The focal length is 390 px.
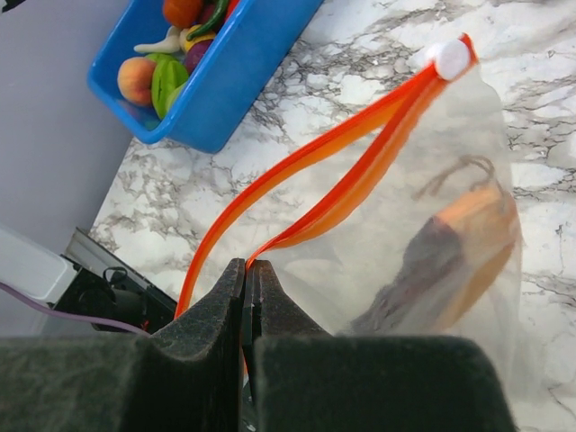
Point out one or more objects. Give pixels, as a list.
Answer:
- white slider (452, 58)
- orange zipper (316, 153)

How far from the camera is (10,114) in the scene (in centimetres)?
62.7

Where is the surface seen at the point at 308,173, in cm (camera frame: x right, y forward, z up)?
(2.5, 50.3, 5.5)

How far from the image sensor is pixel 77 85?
690 millimetres

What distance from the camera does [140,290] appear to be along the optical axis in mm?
603

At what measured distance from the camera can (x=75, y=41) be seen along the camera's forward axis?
666 mm

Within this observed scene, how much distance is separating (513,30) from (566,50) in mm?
58

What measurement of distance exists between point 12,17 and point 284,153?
0.492 meters

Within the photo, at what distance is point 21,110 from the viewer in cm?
63.7

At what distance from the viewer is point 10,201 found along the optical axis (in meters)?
0.666

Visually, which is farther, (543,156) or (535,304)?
(543,156)

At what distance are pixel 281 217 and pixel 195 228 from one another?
0.511ft

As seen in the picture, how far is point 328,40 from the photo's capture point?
1.814 feet

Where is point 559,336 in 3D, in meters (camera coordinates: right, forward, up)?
(0.219, 0.322, -0.097)

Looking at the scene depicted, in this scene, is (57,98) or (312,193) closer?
(312,193)

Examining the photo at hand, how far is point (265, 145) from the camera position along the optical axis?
0.559 m

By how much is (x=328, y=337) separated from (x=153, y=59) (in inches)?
28.81

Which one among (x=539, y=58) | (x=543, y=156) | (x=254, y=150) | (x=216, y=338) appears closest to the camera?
(x=216, y=338)
